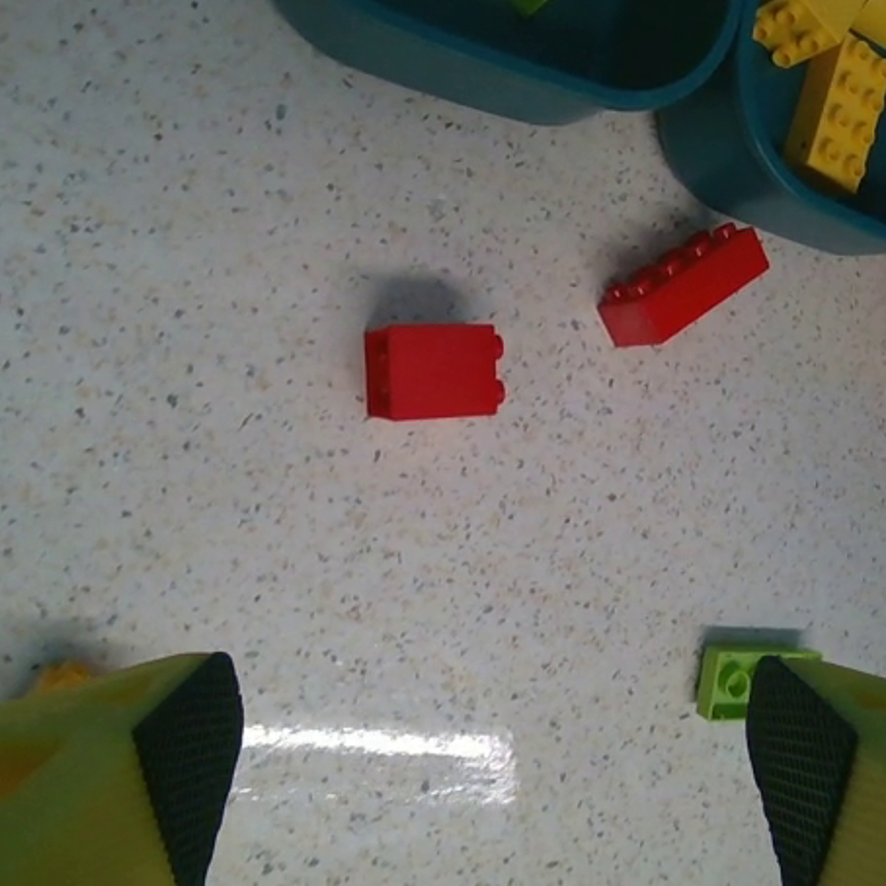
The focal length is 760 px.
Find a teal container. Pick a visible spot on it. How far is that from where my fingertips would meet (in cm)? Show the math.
Where the fingertips would meet: at (494, 695), depth ≈ 9.3 cm
Teal container: at (420, 26), depth ≈ 20.9 cm
Forward = object depth - fingertip depth = 20.9 - 9.3 = 11.6 cm
Right of the fingertips ≈ -1.9 cm
Down from the fingertips ≈ -14.2 cm
Distance = sqrt(forward^2 + right^2 + down^2) = sqrt(11.6^2 + (-1.9)^2 + (-14.2)^2) = 18.4 cm
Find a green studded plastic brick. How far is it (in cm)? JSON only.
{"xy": [728, 666], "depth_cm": 34.1}
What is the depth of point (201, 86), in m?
0.249
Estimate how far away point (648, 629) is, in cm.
33.3
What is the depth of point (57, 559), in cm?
24.0
